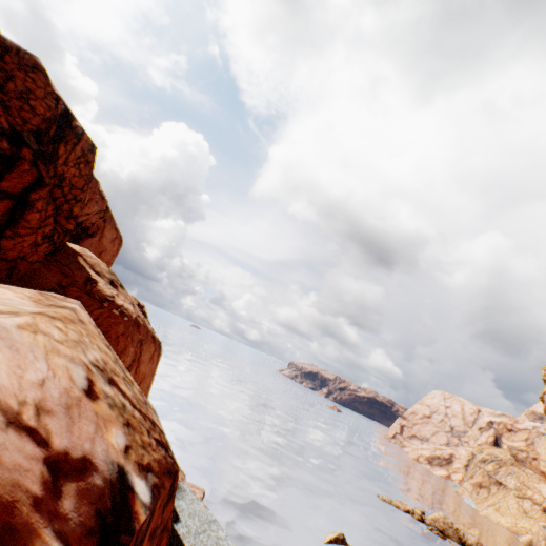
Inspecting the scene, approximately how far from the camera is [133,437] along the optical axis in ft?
18.7

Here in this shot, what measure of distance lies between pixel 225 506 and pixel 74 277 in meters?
31.7

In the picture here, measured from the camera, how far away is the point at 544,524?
72273 millimetres

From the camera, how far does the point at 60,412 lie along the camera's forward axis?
4.51 metres

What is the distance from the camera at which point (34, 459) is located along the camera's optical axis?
3.57 meters

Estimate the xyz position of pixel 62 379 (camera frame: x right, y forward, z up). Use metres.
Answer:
(-3.24, 5.07, -1.62)

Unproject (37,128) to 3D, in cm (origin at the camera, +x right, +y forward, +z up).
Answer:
(-851, 1154, 520)

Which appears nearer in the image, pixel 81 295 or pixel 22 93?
pixel 22 93

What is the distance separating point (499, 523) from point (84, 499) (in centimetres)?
10825

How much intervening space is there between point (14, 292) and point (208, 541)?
29.1 metres

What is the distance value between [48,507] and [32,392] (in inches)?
60.6

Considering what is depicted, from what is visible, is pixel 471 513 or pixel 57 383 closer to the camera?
pixel 57 383

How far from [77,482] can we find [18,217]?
1118 cm

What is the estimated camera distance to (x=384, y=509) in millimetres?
56787

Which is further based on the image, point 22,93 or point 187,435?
point 187,435

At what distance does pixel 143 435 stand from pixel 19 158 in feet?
33.1

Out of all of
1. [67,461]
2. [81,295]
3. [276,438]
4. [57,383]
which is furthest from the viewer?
[276,438]

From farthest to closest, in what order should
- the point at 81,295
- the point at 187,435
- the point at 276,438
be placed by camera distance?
the point at 276,438
the point at 187,435
the point at 81,295

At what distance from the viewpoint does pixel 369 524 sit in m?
48.2

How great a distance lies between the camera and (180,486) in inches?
1334

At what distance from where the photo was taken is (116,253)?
3757 centimetres

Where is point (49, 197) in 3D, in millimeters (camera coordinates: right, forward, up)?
(-8530, 12325, 2896)

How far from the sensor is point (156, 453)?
599 centimetres
